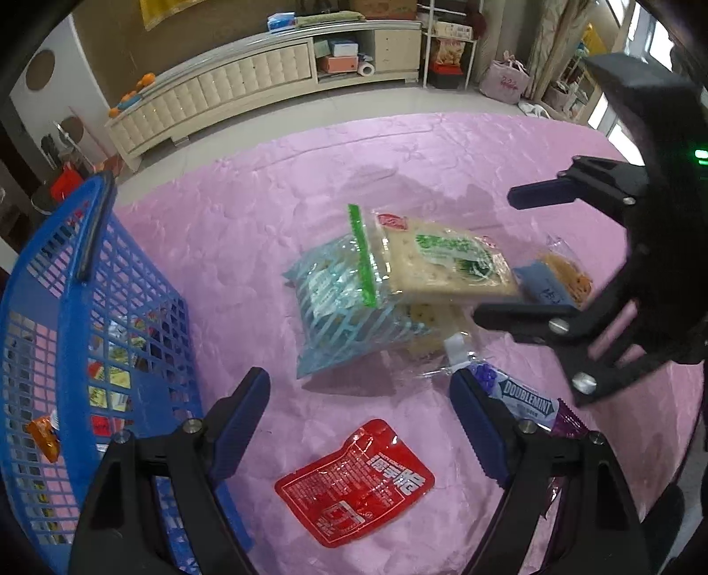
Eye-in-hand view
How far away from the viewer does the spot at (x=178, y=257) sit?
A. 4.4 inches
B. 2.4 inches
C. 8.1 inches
C
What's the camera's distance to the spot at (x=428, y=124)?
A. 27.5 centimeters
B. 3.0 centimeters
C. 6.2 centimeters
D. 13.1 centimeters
A
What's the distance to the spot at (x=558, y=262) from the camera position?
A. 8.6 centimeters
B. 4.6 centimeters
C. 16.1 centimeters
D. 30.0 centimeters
C
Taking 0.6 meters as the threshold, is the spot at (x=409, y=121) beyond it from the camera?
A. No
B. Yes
A
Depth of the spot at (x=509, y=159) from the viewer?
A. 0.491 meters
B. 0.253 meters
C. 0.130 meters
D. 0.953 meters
B
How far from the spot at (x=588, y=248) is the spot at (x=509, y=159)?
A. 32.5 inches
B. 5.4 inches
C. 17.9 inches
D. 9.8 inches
B
